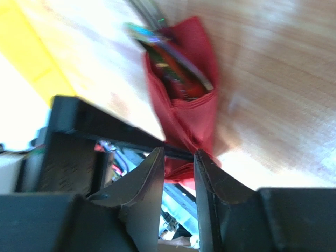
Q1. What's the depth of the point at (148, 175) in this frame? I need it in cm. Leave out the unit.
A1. 9.6

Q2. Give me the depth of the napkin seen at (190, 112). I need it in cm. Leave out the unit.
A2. 13.1

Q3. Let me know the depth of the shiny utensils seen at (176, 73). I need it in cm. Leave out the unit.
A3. 12.2

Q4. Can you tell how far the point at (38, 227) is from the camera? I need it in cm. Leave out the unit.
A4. 3.2

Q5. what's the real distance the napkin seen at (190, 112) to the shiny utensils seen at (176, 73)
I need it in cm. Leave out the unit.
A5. 2.4

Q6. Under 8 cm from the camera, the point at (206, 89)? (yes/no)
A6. no

